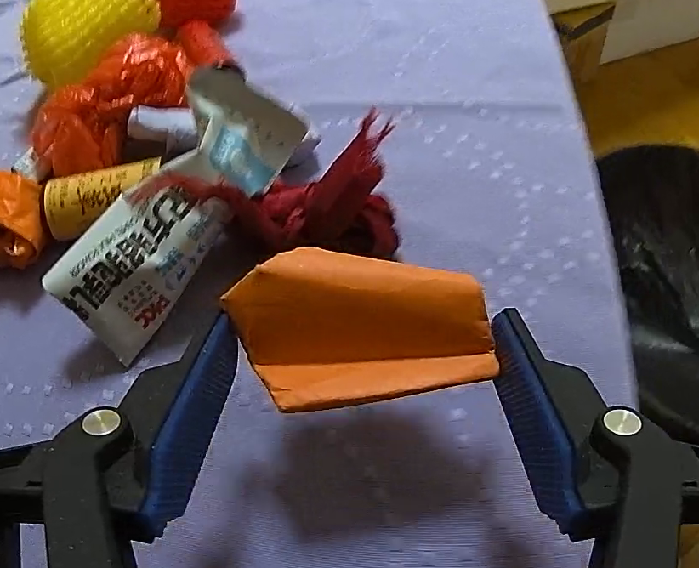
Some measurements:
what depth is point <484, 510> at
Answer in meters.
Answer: 0.127
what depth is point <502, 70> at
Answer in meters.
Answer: 0.228
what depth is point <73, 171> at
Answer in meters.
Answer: 0.184
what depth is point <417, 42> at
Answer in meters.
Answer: 0.245
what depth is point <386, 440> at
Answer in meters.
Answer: 0.140
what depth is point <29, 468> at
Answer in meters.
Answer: 0.073
